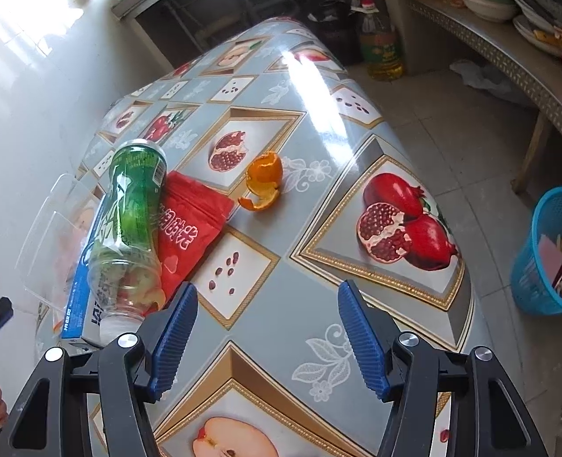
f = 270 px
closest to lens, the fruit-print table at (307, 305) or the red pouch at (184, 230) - the fruit-print table
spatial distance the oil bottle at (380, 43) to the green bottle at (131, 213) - 100 cm
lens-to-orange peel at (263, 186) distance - 22 cm
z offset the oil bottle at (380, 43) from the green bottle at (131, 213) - 56 cm
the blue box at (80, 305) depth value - 20 cm
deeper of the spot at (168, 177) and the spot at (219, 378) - the spot at (168, 177)
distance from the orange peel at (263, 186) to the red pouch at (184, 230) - 9 cm
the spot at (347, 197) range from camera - 19 cm
